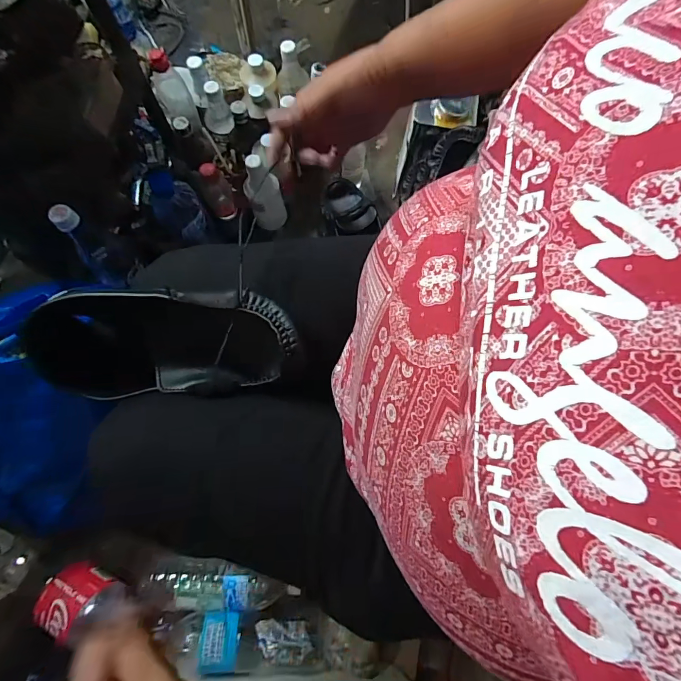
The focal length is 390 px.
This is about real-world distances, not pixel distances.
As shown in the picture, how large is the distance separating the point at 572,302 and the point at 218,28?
1289 mm

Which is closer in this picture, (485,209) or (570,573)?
(570,573)

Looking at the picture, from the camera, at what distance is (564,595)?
112 millimetres

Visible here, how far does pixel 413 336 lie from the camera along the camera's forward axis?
207 mm

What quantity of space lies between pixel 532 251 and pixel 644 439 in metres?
0.068

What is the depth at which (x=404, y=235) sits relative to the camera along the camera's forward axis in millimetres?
242

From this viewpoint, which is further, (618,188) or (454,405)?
(454,405)

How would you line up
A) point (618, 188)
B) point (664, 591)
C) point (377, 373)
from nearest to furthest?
1. point (664, 591)
2. point (618, 188)
3. point (377, 373)

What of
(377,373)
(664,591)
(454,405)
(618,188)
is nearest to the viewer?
(664,591)

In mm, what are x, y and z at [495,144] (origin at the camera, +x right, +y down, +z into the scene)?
(65, -82, 162)

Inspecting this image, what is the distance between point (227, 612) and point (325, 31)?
1.324 metres

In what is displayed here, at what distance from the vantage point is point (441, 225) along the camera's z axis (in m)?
0.224

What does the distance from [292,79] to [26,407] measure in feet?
2.493

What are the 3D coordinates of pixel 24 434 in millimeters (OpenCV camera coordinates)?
(-431, 129, 528)

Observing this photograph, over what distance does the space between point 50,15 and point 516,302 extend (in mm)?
828

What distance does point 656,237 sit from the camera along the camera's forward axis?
0.374 feet

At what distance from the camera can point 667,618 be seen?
0.097 meters

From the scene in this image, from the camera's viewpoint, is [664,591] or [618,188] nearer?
[664,591]

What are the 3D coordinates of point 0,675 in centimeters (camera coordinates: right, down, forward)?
(-47.6, 46.9, 54.1)

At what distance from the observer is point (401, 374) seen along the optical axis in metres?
0.207

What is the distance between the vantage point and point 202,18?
1022 millimetres

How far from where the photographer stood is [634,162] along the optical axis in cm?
12.0

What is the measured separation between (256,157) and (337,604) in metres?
0.670
